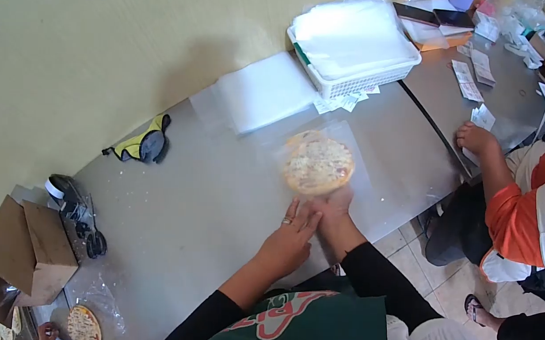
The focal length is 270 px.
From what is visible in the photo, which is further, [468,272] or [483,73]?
[468,272]

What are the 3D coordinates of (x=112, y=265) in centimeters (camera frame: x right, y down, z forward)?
(-44.4, 24.4, 61.3)

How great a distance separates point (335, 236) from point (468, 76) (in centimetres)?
74.1

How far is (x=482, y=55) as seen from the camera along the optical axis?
2.399 ft

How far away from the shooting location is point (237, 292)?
14.85 inches

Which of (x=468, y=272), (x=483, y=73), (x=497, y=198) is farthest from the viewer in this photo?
(x=468, y=272)

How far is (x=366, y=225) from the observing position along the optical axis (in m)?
0.581

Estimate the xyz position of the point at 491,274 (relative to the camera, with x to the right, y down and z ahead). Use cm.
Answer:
(63.3, 28.8, 55.0)

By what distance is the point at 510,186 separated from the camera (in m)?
0.413

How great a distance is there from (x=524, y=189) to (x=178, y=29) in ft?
2.980

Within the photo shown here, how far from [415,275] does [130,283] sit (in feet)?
4.213

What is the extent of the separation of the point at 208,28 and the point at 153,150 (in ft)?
1.142

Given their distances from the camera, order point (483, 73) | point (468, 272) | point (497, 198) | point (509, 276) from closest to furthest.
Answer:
point (497, 198) → point (509, 276) → point (483, 73) → point (468, 272)

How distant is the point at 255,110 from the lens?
2.290 ft

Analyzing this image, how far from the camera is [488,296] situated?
1060mm

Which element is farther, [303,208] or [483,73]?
[483,73]

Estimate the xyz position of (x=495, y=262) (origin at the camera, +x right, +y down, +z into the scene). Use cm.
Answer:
(60.4, 23.5, 51.9)

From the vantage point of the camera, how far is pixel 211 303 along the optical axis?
14.75 inches

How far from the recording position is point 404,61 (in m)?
0.615

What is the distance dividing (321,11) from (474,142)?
535mm

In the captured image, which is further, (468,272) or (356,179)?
(468,272)

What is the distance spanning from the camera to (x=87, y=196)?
0.696 meters

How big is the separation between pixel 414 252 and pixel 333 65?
1073 mm
